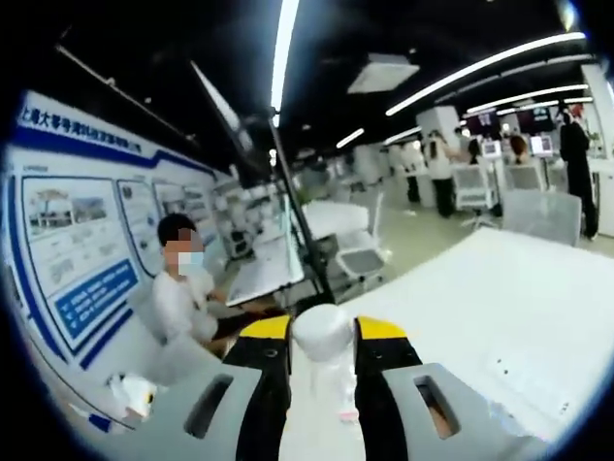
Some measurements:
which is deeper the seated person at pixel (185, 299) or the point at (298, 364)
The seated person at pixel (185, 299) lies farther out.
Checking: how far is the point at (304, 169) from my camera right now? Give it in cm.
It's roughly 439.5 centimetres from the lens.
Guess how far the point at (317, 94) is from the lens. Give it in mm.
I'd estimate 3005 millimetres.
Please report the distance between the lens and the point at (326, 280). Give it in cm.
It's roughly 77.6 centimetres from the lens.
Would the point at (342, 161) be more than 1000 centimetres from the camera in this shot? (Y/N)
N
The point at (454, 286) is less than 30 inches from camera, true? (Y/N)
Y
